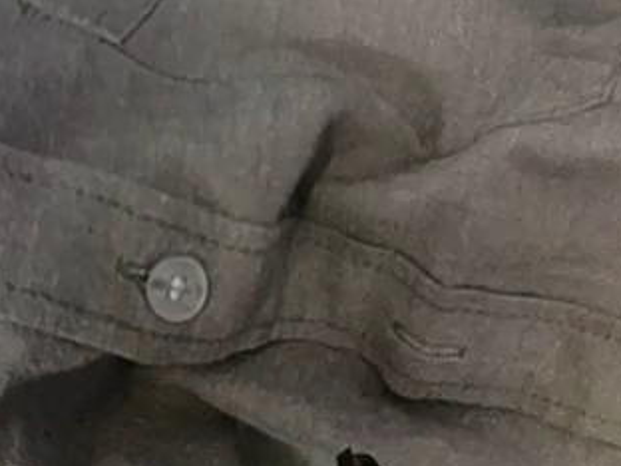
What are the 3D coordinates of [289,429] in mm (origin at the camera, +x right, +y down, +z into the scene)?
(-4, 42, 145)

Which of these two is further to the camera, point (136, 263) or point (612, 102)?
point (612, 102)

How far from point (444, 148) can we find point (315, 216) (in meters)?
0.03

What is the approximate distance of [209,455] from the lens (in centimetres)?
14.4

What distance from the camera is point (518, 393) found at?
0.15m

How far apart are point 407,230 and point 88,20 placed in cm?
7.9

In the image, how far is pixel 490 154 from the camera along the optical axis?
0.14 meters

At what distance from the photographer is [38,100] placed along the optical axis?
0.11 meters

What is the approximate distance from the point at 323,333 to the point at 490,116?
2.40 inches

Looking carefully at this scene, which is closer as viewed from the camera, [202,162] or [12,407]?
[12,407]

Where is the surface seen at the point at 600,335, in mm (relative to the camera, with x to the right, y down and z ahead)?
(67, 24, 150)

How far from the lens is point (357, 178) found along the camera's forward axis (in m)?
0.15

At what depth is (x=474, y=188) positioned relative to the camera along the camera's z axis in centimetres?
13.6

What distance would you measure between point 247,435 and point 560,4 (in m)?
0.12

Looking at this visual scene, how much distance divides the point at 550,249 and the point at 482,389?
35mm

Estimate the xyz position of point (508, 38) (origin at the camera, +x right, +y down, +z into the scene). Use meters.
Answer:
(0.047, -0.044, 0.153)

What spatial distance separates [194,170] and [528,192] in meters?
0.07

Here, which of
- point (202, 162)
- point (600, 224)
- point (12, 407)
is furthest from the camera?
point (600, 224)

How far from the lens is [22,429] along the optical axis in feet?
0.34

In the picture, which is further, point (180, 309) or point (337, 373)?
point (337, 373)

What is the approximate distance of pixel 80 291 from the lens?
0.339ft

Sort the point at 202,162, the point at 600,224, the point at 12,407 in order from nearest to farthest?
the point at 12,407, the point at 202,162, the point at 600,224

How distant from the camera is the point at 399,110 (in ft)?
0.49
